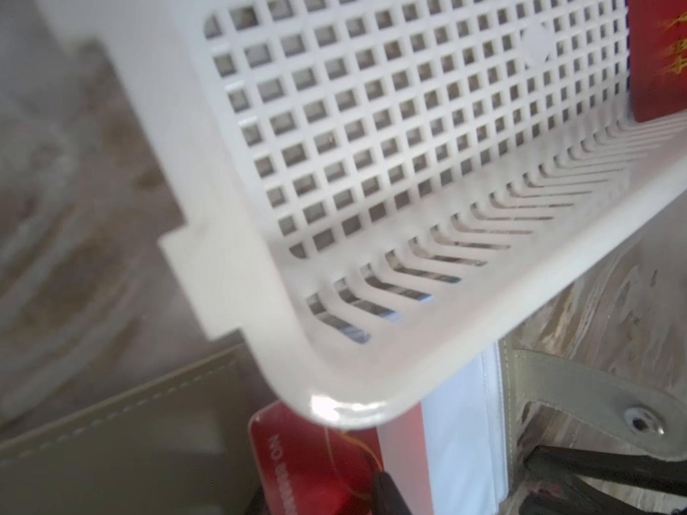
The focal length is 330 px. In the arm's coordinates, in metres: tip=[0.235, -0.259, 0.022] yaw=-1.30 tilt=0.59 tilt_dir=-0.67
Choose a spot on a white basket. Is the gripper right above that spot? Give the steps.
White basket: pixel (408, 161)
Going straight down, the gripper lands at: (326, 491)
Error right in the image ≈ 0.031 m
Error up in the image ≈ 0.089 m
Image right, in the arm's axes = (cos(yaw), sin(yaw)) = (cos(-1.30), sin(-1.30)) = (0.267, -0.964)
Image up, in the arm's axes = (-sin(yaw), cos(yaw)) = (0.964, 0.267)
Move = error right × image right + error up × image up = 0.031 × (0.267, -0.964) + 0.089 × (0.964, 0.267) = (0.094, -0.006) m
New position = tip + move = (0.235, -0.259) + (0.094, -0.006) = (0.329, -0.265) m
Distance to move = √(0.094² + (-0.006)²) = 0.094 m
Lined up (within 0.02 m)? 0.094 ≥ 0.02, so no
